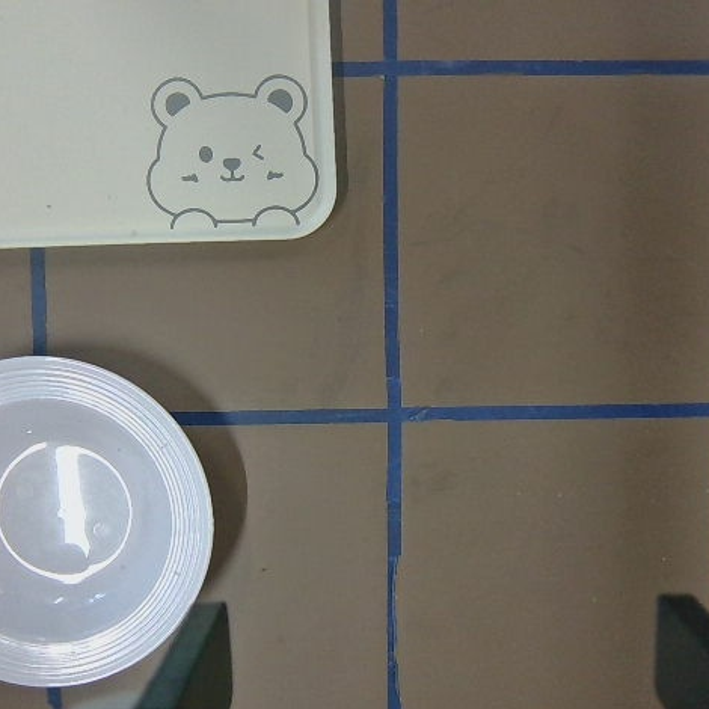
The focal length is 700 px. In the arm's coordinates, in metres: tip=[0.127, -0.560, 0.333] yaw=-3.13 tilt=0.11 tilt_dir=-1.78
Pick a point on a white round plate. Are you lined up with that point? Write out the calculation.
White round plate: at (56, 506)
Where the gripper would land: (394, 443)
Offset right in the image ~ -0.236 m
Offset up in the image ~ -0.037 m
Image right, in the arm's axes = (cos(yaw), sin(yaw)) = (cos(-3.13), sin(-3.13)) = (-1.000, -0.012)
Image up, in the arm's axes = (-sin(yaw), cos(yaw)) = (0.012, -1.000)
Move = offset right * image right + offset up * image up = -0.236 * (-1.000, -0.012) + (-0.037) * (0.012, -1.000) = (0.236, 0.040) m
Target = tip + move = (0.127, -0.560) + (0.236, 0.040) = (0.363, -0.520) m
Length of the move = sqrt(0.236**2 + 0.040**2) = 0.239 m
Lined up (within 0.02 m)? 0.239 >= 0.02, so no
